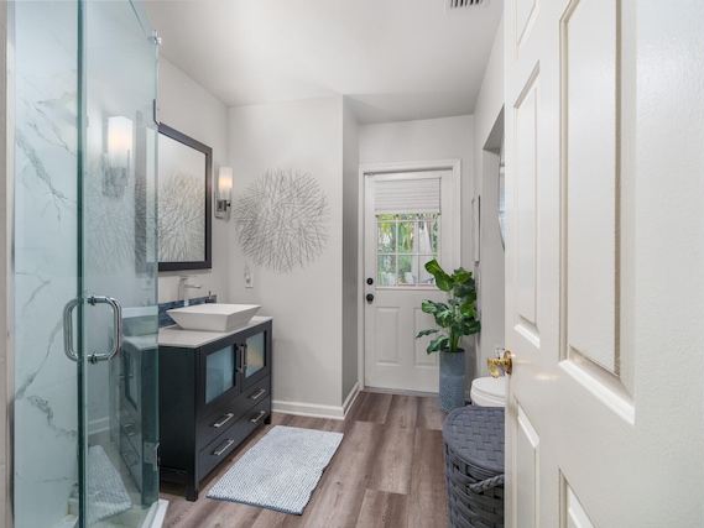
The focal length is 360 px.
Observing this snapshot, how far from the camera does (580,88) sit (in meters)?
0.55

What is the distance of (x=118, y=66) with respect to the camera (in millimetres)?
1270

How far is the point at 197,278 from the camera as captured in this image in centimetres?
260

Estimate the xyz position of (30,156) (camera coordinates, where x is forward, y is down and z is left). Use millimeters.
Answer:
(1014, -310, 928)

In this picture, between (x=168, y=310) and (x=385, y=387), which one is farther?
(x=385, y=387)

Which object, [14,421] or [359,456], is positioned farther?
[359,456]

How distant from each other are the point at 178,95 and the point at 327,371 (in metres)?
2.26

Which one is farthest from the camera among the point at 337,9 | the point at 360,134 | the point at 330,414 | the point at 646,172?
the point at 360,134

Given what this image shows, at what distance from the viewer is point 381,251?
135 inches

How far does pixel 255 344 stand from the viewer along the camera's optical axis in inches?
100

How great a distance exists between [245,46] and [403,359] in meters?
2.75

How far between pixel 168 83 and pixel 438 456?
2939 mm

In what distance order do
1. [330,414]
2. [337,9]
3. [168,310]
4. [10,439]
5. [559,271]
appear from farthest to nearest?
1. [330,414]
2. [168,310]
3. [337,9]
4. [10,439]
5. [559,271]

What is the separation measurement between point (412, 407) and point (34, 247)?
108 inches

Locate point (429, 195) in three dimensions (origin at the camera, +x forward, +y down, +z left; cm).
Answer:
(330, -62, -70)

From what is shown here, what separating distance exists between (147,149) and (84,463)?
3.98 feet

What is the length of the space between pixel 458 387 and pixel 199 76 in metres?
3.02

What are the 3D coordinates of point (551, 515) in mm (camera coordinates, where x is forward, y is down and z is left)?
(657, 451, -356)

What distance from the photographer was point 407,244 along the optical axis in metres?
3.37

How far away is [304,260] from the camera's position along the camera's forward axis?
2876mm

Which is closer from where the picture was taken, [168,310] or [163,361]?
[163,361]

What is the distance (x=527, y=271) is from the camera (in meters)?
0.84

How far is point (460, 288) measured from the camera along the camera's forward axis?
2.98 metres
